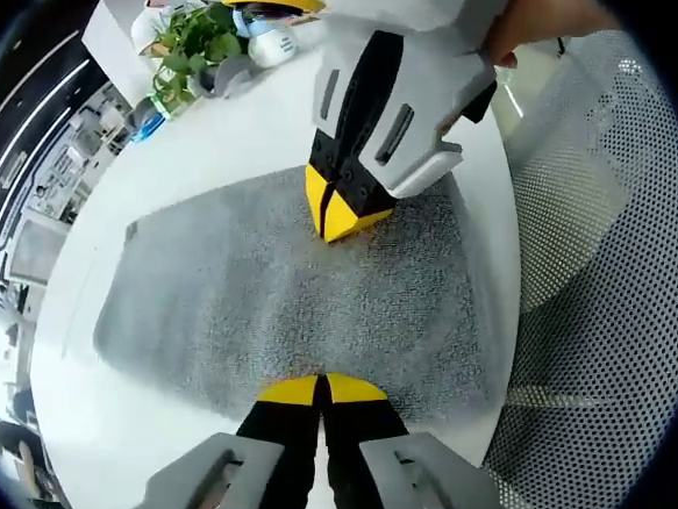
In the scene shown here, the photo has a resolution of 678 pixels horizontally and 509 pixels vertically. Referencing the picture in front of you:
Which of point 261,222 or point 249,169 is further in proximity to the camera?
point 249,169

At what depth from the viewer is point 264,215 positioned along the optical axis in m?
0.176

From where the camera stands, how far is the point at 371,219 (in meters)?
0.124

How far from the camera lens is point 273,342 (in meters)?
0.127

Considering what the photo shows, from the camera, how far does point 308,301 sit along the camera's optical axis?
0.445 feet

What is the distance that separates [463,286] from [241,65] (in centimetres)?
55.3

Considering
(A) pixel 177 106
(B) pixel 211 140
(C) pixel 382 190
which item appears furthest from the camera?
(A) pixel 177 106

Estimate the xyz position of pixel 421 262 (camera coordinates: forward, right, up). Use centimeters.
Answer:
(13.3, 4.6, -0.4)

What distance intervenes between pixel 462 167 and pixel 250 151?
222mm

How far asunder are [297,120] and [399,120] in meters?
0.232

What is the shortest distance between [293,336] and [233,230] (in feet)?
0.322

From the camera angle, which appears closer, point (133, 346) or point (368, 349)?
point (368, 349)

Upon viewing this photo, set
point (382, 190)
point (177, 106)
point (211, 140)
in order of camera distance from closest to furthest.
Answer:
1. point (382, 190)
2. point (211, 140)
3. point (177, 106)

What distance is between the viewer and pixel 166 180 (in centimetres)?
29.7

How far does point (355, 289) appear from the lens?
0.134 m

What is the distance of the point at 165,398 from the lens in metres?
0.125

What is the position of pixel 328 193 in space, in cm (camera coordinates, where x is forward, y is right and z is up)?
(13.2, -0.6, 3.3)

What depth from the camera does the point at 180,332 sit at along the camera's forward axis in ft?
0.479

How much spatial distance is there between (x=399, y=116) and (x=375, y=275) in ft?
0.279

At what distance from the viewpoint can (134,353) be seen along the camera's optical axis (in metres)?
0.149

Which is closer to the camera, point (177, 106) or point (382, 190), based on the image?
point (382, 190)

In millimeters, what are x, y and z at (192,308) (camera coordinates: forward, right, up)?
(153, -106, -38)

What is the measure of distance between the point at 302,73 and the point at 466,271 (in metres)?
0.442
